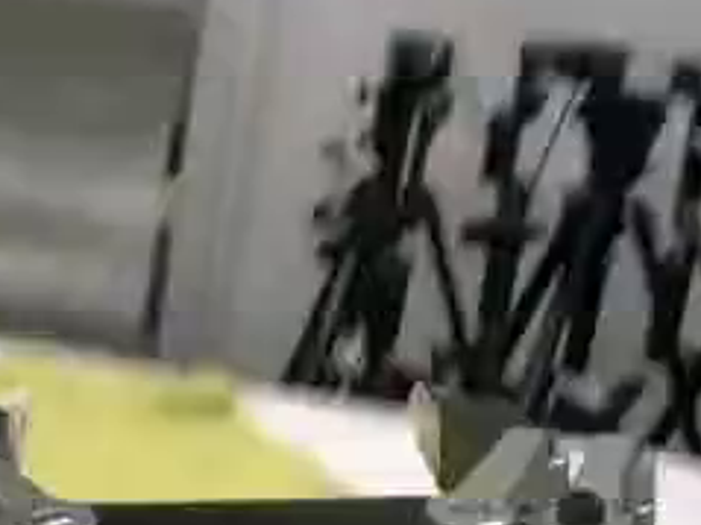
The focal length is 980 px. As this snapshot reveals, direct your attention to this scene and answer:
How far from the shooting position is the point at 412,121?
1190 mm

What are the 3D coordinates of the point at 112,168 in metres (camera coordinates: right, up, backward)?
(-0.375, 0.147, -1.491)

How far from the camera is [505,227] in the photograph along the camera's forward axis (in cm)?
125.6

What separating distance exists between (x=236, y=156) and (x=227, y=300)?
259mm

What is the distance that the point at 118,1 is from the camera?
1.437 meters

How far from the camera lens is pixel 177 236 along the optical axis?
1.497m

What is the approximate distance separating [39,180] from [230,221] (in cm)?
31.6

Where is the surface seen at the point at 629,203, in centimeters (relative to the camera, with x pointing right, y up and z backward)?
(35.5, 7.8, -132.4)

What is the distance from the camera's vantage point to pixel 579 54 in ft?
4.056

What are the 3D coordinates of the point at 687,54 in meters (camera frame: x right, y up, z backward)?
(0.531, 0.335, -1.628)

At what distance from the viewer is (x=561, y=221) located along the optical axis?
1.266 m

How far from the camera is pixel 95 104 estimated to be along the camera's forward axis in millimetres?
1457

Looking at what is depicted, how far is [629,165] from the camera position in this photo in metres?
1.284

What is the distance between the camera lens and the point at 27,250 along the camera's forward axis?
1.498 m

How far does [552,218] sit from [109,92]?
2.216ft
